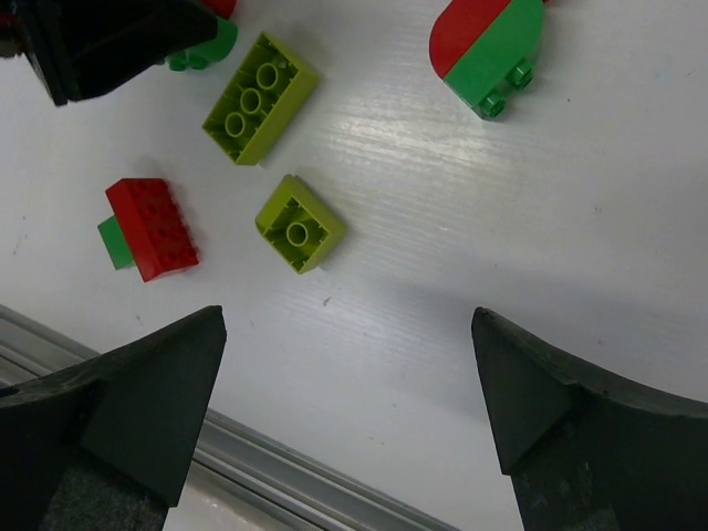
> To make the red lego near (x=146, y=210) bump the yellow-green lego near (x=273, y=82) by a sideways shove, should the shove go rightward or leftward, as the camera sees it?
Rightward.
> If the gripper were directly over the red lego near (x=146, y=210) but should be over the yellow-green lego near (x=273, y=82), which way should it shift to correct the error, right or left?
Right.
